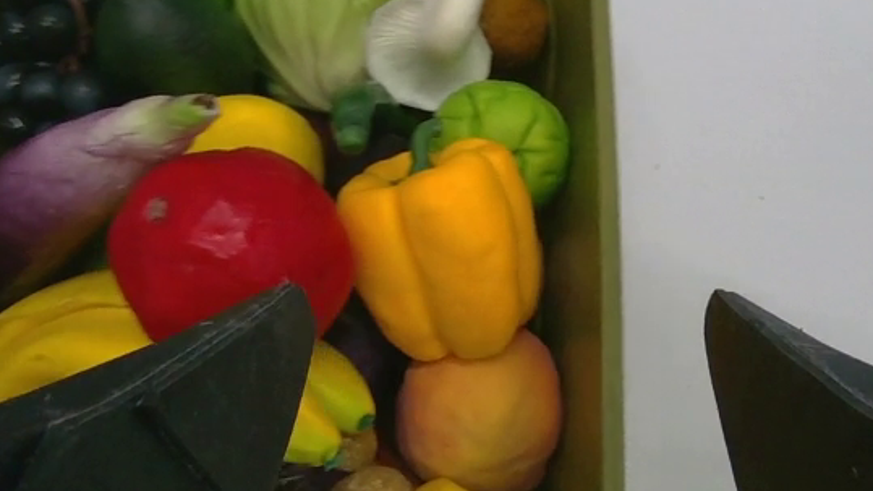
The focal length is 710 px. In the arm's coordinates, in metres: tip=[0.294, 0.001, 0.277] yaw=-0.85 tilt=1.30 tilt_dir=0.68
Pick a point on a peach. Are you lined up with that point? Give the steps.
Peach: pixel (480, 418)
Where the gripper would land if lowered straight down: (470, 406)
Offset right in the image ≈ 0.004 m
Offset up in the image ≈ -0.005 m
Image right, in the arm's axes = (cos(yaw), sin(yaw)) = (cos(-0.85), sin(-0.85)) = (0.660, -0.751)
Image up, in the arm's axes = (-sin(yaw), cos(yaw)) = (0.751, 0.660)
Move = offset right × image right + offset up × image up = 0.004 × (0.660, -0.751) + (-0.005) × (0.751, 0.660) = (-0.001, -0.006) m
Goal = tip + move = (0.294, 0.001) + (-0.001, -0.006) = (0.293, -0.005) m
Distance to move = √((-0.001)² + (-0.006)²) = 0.006 m
Lined up (within 0.02 m)? 0.006 < 0.02, so yes
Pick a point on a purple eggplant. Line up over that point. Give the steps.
Purple eggplant: pixel (49, 192)
Where the gripper would land if lowered straight down: (470, 406)
Offset right in the image ≈ -0.145 m
Offset up in the image ≈ 0.057 m
Image right, in the arm's axes = (cos(yaw), sin(yaw)) = (cos(-0.85), sin(-0.85)) = (0.660, -0.751)
Image up, in the arm's axes = (-sin(yaw), cos(yaw)) = (0.751, 0.660)
Move = offset right × image right + offset up × image up = -0.145 × (0.660, -0.751) + 0.057 × (0.751, 0.660) = (-0.053, 0.147) m
Goal = tip + move = (0.294, 0.001) + (-0.053, 0.147) = (0.241, 0.148) m
Distance to move = √((-0.053)² + 0.147²) = 0.156 m
Already lined up (within 0.02 m)? 0.156 ≥ 0.02, so no
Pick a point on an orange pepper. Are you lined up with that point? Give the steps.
Orange pepper: pixel (449, 240)
Where the gripper would land if lowered straight down: (470, 406)
Offset right in the image ≈ -0.011 m
Offset up in the image ≈ 0.048 m
Image right, in the arm's axes = (cos(yaw), sin(yaw)) = (cos(-0.85), sin(-0.85)) = (0.660, -0.751)
Image up, in the arm's axes = (-sin(yaw), cos(yaw)) = (0.751, 0.660)
Move = offset right × image right + offset up × image up = -0.011 × (0.660, -0.751) + 0.048 × (0.751, 0.660) = (0.029, 0.040) m
Goal = tip + move = (0.294, 0.001) + (0.029, 0.040) = (0.323, 0.041) m
Distance to move = √(0.029² + 0.040²) = 0.049 m
Lined up (within 0.02 m)? 0.049 ≥ 0.02, so no
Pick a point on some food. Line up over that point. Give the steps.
Food: pixel (318, 230)
Where the gripper would land if lowered straight down: (470, 406)
Offset right in the image ≈ -0.052 m
Offset up in the image ≈ 0.042 m
Image right, in the arm's axes = (cos(yaw), sin(yaw)) = (cos(-0.85), sin(-0.85)) = (0.660, -0.751)
Image up, in the arm's axes = (-sin(yaw), cos(yaw)) = (0.751, 0.660)
Move = offset right × image right + offset up × image up = -0.052 × (0.660, -0.751) + 0.042 × (0.751, 0.660) = (-0.003, 0.067) m
Goal = tip + move = (0.294, 0.001) + (-0.003, 0.067) = (0.291, 0.068) m
Distance to move = √((-0.003)² + 0.067²) = 0.067 m
Already lined up (within 0.02 m)? 0.067 ≥ 0.02, so no
